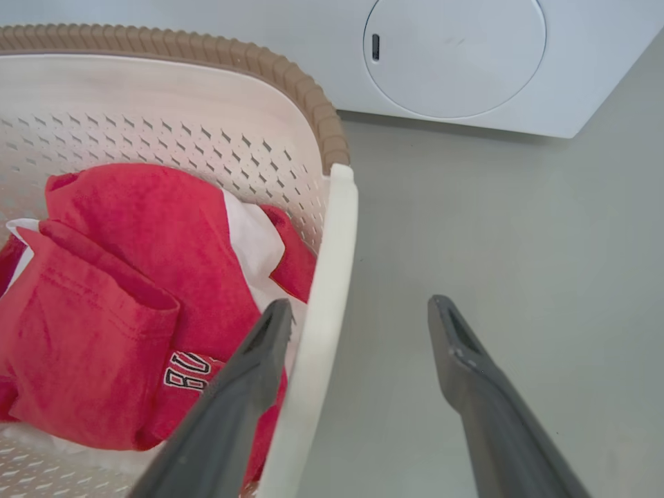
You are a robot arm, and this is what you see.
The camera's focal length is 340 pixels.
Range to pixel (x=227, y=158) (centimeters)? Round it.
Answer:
20 centimeters
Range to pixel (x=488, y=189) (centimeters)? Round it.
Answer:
28 centimeters
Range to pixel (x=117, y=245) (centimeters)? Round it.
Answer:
20 centimeters
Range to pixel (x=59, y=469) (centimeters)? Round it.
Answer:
19 centimeters
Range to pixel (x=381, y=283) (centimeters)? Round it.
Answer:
26 centimeters
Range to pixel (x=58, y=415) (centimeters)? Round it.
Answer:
18 centimeters
